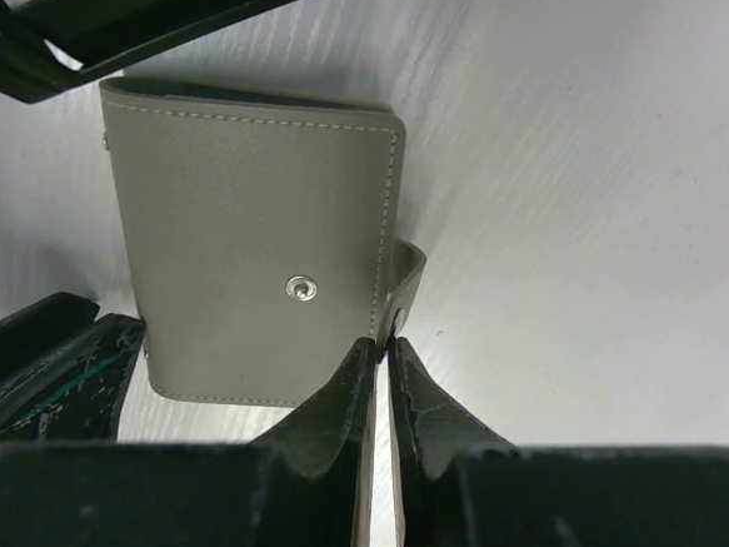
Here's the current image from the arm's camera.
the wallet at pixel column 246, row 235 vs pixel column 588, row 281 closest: The wallet at pixel column 246, row 235.
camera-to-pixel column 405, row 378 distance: 11 cm.
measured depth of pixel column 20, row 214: 16 cm.
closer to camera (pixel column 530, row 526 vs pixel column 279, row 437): Pixel column 530, row 526.
